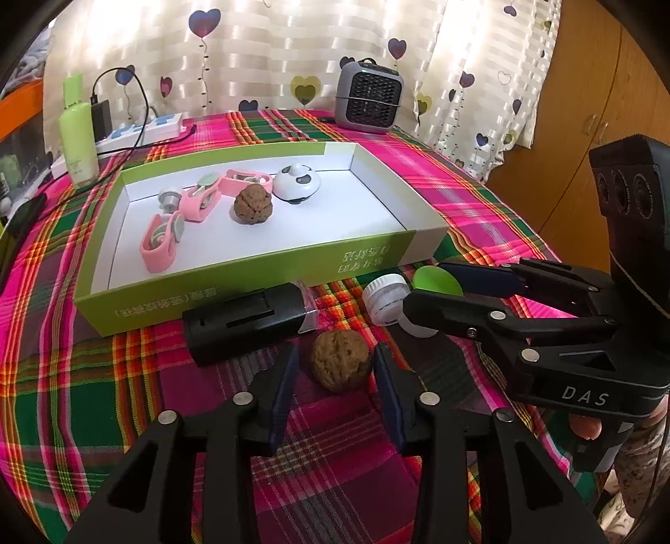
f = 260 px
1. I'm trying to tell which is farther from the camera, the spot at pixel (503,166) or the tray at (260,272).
the spot at pixel (503,166)
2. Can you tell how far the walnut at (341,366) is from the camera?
approximately 10.8 centimeters
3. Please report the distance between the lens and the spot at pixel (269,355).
approximately 12.5 centimeters
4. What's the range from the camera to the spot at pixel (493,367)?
approximately 14.2 centimeters
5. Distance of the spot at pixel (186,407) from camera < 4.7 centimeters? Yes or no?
no
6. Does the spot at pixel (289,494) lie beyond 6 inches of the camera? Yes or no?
no
